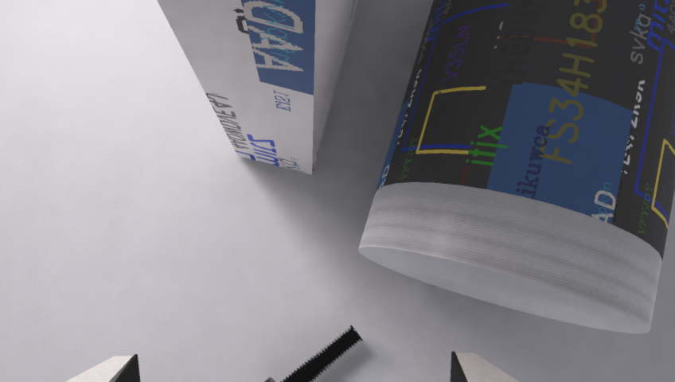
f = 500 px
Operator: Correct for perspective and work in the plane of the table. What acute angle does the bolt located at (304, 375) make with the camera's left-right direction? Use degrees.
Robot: about 38°
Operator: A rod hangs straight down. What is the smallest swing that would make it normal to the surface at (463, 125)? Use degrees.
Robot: about 41°
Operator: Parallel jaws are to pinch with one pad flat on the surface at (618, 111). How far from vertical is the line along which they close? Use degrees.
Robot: about 9°
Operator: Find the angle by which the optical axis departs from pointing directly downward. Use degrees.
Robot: about 12°
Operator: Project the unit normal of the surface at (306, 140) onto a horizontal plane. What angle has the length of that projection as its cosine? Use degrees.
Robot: about 0°
